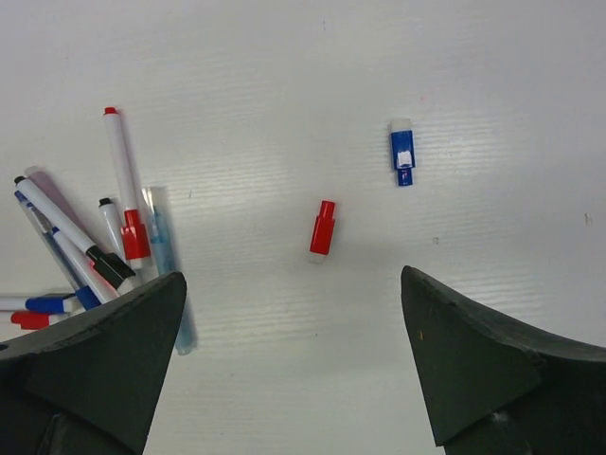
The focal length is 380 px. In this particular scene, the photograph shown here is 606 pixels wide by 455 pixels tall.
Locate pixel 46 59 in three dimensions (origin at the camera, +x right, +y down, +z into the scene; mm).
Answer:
(-179, -119, 257)

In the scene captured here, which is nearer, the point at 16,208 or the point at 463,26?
the point at 463,26

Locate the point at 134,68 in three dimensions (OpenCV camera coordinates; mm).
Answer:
(-115, -109, 251)

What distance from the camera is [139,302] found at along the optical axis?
109 millimetres

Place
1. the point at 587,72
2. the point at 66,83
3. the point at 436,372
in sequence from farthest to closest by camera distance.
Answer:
the point at 66,83 → the point at 587,72 → the point at 436,372

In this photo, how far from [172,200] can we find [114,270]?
6.0 centimetres

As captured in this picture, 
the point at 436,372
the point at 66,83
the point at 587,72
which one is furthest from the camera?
the point at 66,83

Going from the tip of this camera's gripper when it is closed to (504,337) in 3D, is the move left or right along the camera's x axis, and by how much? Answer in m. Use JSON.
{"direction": "right", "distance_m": 0.048}

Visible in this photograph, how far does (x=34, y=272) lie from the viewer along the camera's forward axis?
0.897 feet

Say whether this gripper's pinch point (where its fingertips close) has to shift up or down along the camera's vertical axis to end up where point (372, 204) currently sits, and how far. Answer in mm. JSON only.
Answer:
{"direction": "up", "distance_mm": 36}

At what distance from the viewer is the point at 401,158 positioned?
228mm

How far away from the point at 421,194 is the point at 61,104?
0.835 feet

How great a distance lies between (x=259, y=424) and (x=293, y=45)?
0.258 meters

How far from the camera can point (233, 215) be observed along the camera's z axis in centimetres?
25.2

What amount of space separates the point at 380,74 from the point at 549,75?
0.101m

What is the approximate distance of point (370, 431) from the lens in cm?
25.6

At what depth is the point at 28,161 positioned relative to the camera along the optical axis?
0.266 metres

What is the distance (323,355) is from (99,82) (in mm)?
242

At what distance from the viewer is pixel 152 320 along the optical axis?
0.118 metres

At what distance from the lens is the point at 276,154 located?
0.245 metres

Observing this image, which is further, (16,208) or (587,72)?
(16,208)

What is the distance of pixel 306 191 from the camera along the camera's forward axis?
0.245 metres

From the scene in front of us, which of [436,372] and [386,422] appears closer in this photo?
[436,372]

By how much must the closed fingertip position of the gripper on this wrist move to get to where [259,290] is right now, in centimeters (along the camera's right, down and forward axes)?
(-2.5, 2.2, 10.6)

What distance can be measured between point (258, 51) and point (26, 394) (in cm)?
22.8

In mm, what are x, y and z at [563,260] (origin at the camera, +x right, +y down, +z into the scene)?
(162, 19, 231)

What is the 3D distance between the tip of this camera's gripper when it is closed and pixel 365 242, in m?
0.105
